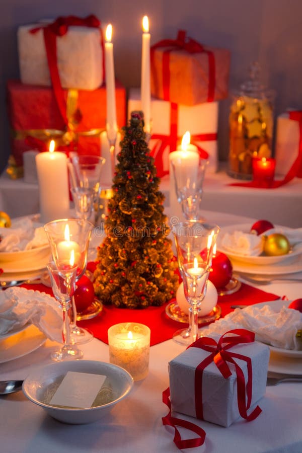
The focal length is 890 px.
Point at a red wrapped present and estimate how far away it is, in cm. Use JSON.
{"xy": [51, 124], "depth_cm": 243.9}
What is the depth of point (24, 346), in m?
1.447
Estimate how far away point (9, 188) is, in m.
2.377
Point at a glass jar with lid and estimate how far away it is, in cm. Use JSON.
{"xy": [249, 126], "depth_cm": 242.0}
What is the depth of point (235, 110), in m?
2.427
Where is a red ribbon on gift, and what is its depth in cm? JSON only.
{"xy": [224, 369], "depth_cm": 128.7}
